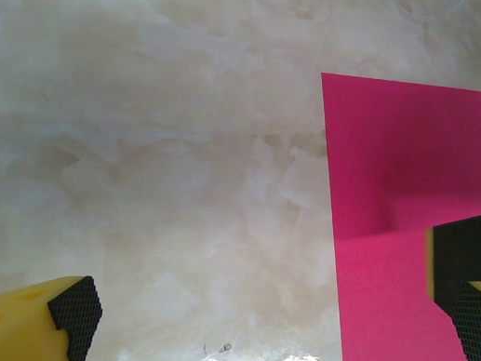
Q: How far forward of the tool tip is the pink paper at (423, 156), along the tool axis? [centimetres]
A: 15.2 centimetres
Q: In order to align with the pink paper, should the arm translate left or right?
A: Right
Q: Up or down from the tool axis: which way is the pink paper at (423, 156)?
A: Down
